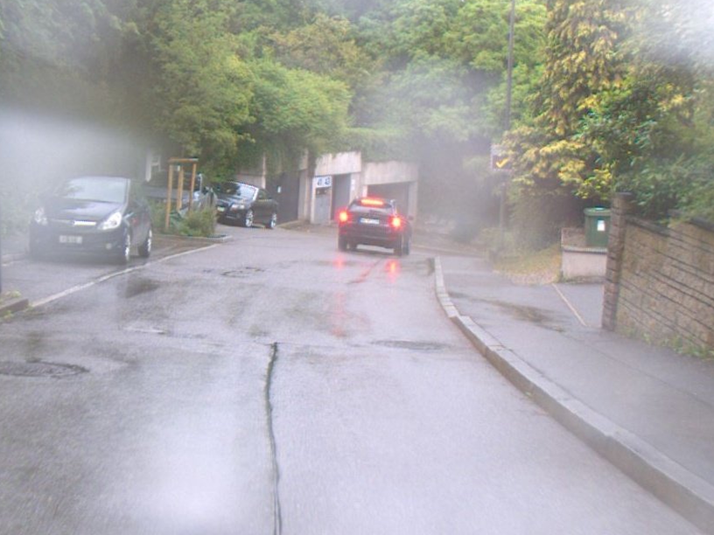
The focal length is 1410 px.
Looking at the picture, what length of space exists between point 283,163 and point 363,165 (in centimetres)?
893

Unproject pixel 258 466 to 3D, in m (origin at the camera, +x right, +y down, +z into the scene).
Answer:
(-0.54, 1.03, 7.72)

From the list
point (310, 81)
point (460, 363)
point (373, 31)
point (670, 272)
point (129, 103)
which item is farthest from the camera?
point (373, 31)

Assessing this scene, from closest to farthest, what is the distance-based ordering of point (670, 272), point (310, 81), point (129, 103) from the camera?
point (670, 272) → point (129, 103) → point (310, 81)

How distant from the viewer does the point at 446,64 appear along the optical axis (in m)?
69.4

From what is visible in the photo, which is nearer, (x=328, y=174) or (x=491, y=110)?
(x=328, y=174)

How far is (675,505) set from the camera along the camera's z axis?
730 centimetres

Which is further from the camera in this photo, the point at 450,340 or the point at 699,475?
the point at 450,340

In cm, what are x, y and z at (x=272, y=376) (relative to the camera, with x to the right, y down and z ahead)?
(-69, 84, 1153)

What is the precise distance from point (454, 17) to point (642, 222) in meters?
57.3

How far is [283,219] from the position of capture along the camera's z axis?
5938 centimetres

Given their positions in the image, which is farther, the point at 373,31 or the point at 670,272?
the point at 373,31

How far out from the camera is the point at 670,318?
1426 cm

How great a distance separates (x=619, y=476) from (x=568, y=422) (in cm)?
179

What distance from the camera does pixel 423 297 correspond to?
21.5 meters

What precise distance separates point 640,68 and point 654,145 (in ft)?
2.58

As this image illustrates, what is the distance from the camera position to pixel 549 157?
109 ft

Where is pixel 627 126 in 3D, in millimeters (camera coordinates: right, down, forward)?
(2995, -1504, 16050)

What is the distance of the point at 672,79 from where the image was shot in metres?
15.4

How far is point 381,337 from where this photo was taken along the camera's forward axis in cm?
1468

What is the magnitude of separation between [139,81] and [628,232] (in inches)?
913

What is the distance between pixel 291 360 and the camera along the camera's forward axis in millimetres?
12462

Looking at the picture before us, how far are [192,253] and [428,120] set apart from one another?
140 ft
